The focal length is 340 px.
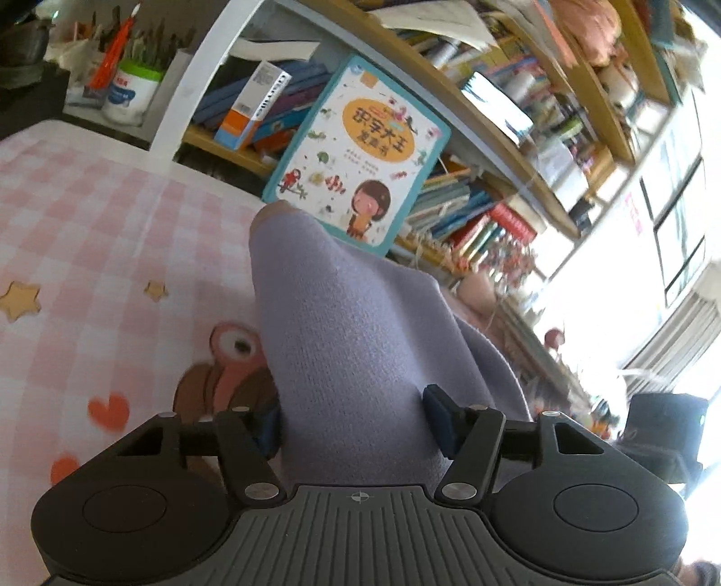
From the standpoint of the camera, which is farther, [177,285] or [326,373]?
[177,285]

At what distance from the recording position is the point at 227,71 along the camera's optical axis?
0.395 meters

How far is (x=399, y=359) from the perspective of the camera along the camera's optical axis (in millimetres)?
138

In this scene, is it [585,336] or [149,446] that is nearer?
[149,446]

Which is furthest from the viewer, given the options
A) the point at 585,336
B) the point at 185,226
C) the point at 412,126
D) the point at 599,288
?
the point at 585,336

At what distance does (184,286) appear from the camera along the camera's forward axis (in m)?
0.243

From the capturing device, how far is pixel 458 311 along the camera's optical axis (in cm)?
64.2

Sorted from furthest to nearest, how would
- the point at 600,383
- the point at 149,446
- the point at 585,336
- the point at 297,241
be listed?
1. the point at 600,383
2. the point at 585,336
3. the point at 297,241
4. the point at 149,446

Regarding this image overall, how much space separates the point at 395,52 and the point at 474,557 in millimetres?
593

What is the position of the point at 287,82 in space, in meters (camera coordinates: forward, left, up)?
(0.418, 0.112, 0.348)

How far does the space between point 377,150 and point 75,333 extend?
1.622ft

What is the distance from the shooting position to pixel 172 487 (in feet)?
0.181

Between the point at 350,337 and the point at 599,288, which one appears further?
the point at 599,288

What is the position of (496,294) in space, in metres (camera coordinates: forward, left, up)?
(0.699, -0.296, 0.038)

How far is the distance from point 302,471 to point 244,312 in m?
0.187

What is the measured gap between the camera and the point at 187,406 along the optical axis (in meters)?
0.172

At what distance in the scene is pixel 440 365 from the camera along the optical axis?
163 millimetres

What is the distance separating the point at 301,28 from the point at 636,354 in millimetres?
3713

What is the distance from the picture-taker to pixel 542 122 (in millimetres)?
545

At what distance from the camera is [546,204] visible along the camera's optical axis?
716mm

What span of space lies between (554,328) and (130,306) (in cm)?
69.7

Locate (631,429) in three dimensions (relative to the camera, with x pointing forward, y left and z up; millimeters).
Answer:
(214, -239, -105)

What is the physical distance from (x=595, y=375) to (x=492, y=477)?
2.533m
